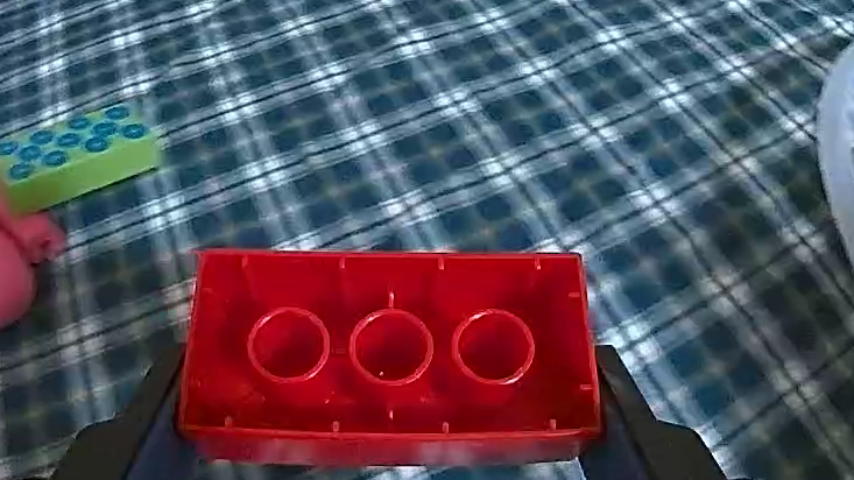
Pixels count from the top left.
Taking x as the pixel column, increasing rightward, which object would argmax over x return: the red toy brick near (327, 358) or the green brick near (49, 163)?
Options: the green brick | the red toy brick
the red toy brick
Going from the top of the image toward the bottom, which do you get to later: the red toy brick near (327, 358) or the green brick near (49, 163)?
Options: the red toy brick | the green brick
the red toy brick
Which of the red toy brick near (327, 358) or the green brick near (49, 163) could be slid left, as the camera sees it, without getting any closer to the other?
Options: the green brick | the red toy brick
the green brick
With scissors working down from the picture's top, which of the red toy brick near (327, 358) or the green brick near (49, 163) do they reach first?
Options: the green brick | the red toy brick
the green brick
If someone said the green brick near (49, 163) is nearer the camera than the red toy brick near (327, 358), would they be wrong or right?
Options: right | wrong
wrong
